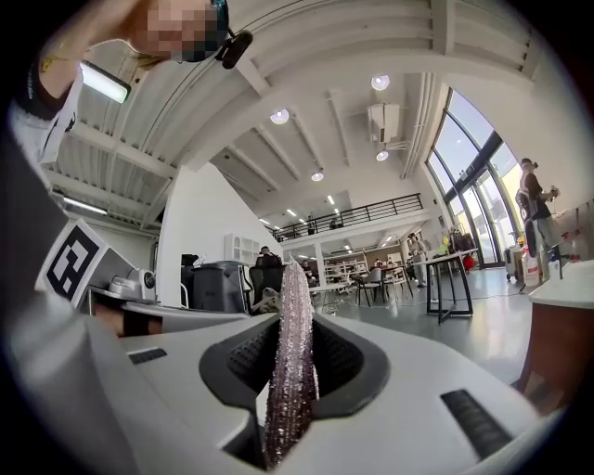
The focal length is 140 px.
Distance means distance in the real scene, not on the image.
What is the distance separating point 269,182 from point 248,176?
3.514ft

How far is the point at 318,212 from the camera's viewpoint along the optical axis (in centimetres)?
713.8

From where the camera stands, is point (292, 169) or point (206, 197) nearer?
point (206, 197)

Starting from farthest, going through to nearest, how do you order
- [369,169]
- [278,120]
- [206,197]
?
[369,169] > [278,120] > [206,197]

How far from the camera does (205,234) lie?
2.448 metres

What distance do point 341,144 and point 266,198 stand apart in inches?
184.23

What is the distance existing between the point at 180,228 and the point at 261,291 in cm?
126.9

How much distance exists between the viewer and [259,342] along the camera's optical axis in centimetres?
7.1

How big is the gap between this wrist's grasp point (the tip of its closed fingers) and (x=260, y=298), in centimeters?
175.0

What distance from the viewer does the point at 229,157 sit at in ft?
15.938

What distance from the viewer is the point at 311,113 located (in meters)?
3.857

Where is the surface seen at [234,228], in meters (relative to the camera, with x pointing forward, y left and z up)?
(3.261, 1.592, 0.290)

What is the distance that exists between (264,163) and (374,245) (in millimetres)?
6518

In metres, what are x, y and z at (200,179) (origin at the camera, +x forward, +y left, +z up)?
(2.491, 2.091, 1.304)

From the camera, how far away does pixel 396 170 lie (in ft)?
18.038

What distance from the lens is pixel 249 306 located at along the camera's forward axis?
4.718 feet

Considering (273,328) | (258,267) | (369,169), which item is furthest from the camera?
(369,169)

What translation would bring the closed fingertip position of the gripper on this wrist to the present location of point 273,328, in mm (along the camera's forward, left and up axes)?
(-24, 10, -5)

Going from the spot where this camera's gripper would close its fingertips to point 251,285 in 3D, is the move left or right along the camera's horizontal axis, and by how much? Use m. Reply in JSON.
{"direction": "left", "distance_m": 0.621}

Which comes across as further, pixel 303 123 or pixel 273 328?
pixel 303 123

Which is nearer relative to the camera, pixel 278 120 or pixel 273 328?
pixel 273 328

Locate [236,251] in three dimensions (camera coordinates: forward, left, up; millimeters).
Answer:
(2949, 1393, -255)

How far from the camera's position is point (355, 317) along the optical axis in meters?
2.083

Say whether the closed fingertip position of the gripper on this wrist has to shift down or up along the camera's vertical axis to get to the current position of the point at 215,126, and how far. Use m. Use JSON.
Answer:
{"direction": "up", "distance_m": 1.321}

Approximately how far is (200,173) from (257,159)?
140.91 inches

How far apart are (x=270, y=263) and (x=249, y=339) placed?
1.911 metres

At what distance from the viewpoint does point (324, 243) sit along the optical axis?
650.4cm
